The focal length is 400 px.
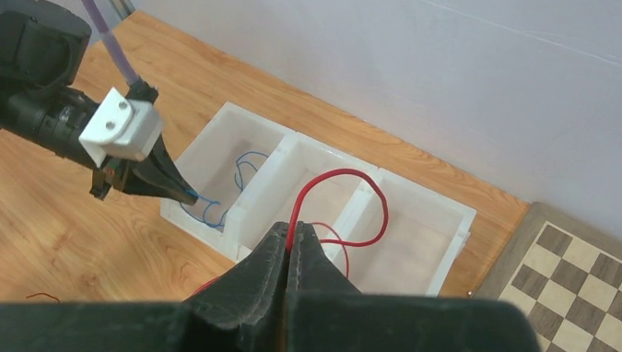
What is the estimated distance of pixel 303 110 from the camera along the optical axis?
2.118 ft

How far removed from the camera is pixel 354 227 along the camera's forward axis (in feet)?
1.47

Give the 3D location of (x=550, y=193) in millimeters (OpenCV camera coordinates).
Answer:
(289, 22, 479)

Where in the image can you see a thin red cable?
(348, 171)

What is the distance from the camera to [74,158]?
0.36 metres

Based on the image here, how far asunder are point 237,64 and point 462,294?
0.53 meters

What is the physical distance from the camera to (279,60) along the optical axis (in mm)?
639

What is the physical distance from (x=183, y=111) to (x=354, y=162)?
0.34m

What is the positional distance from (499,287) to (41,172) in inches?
27.92

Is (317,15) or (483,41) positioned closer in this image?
(483,41)

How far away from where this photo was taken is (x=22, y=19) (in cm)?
30.0

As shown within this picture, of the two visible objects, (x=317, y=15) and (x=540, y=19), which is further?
(x=317, y=15)

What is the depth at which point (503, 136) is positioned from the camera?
1.502 feet

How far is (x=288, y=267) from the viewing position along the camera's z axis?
98mm

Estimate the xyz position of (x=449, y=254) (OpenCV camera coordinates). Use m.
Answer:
(0.146, 0.084, 0.418)

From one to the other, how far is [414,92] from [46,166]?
1.987 ft

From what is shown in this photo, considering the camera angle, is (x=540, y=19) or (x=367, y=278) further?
(x=367, y=278)

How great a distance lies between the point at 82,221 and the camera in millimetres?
592
